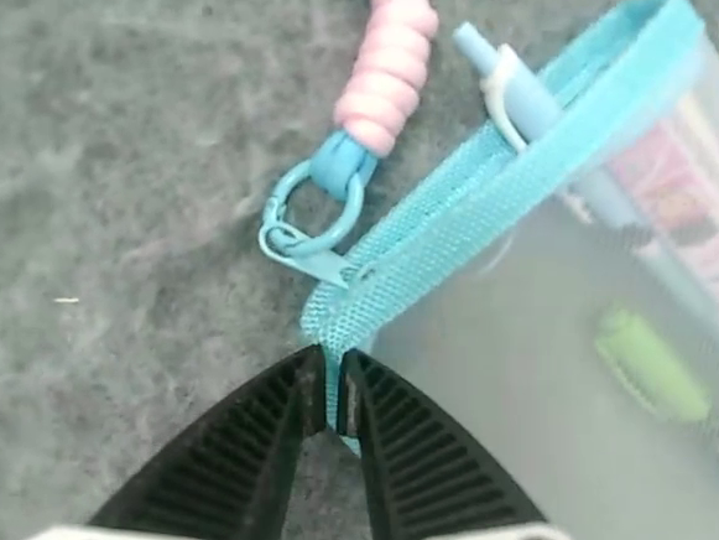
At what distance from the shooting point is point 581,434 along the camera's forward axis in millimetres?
150

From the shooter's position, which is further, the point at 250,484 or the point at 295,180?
the point at 295,180

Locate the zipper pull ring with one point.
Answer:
[312,216]

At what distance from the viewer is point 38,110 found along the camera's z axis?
108 millimetres

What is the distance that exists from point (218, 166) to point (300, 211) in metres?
0.020

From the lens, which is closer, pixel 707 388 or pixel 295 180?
pixel 295 180

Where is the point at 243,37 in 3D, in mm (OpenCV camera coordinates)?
(-24, -49, 119)

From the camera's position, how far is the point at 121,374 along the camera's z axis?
117mm

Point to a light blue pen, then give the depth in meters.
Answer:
(520, 91), 0.121 meters

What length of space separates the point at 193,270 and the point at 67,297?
0.024m

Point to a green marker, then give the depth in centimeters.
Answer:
[650,364], 15.4 centimeters

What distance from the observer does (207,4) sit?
4.57 inches

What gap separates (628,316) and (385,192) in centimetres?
7.6

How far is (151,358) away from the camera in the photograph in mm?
119

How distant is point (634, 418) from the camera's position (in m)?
0.155

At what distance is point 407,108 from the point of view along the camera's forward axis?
0.386ft

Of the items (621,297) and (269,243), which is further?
(621,297)

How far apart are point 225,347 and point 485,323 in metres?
0.064

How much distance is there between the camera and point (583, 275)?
146 mm

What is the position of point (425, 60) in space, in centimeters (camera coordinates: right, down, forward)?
(1.4, -4.5, 11.9)
